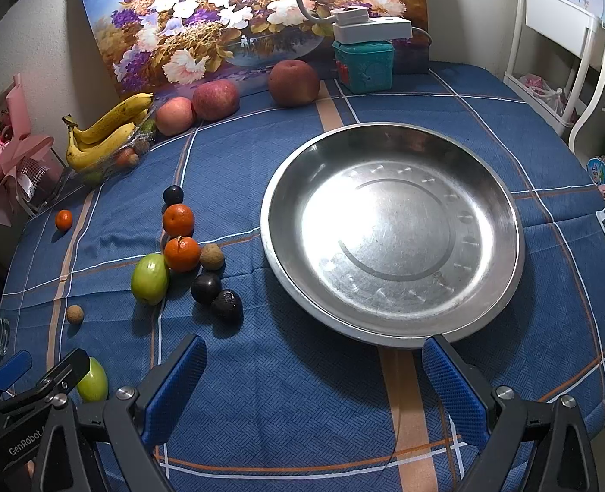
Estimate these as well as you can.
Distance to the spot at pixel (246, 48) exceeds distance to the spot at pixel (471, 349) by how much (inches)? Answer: 7.4 inches
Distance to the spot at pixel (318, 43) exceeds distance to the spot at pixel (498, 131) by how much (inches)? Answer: 2.8 inches
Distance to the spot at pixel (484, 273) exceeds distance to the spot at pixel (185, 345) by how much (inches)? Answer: 3.7 inches
